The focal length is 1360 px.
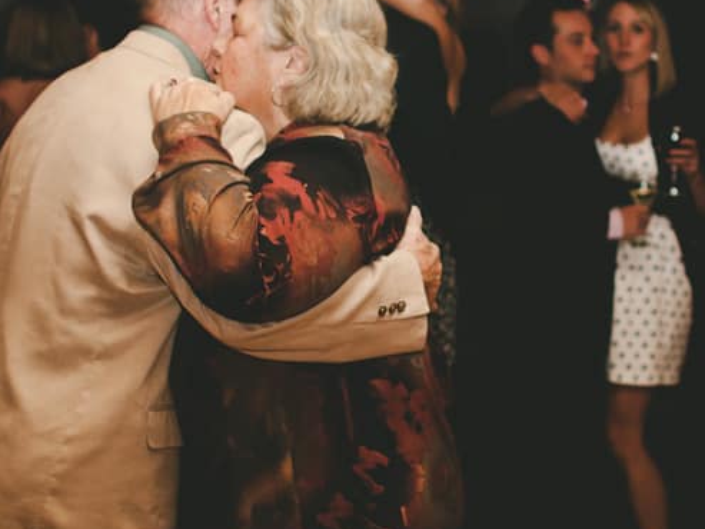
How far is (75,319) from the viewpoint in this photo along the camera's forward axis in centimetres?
191

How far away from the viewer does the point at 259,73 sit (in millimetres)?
1892

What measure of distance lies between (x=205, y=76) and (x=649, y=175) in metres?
2.07

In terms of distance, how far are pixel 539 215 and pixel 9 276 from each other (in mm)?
2085

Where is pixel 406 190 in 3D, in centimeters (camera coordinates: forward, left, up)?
(188, -8, 10)

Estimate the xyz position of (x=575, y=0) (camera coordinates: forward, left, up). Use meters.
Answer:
(3.94, -0.65, 0.77)

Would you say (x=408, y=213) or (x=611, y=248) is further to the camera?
(x=611, y=248)

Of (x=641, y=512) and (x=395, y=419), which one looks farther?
(x=641, y=512)

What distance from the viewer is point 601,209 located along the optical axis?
146 inches

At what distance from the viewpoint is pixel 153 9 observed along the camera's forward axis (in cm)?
205

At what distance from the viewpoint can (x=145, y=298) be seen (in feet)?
6.30

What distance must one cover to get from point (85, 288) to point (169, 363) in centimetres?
16

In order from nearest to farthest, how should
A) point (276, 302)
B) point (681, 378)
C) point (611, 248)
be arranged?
point (276, 302) → point (611, 248) → point (681, 378)

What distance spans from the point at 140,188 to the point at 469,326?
101 inches

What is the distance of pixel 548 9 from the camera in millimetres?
3888

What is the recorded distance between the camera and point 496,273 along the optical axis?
390cm

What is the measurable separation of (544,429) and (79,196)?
2315 mm

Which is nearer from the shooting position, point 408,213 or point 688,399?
point 408,213

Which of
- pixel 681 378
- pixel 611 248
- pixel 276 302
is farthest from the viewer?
pixel 681 378

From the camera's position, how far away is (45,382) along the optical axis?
6.26ft

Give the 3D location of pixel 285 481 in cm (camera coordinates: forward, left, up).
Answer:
(177, 9, -28)

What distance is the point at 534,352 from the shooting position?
3.87m

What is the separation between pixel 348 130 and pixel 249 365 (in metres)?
0.34
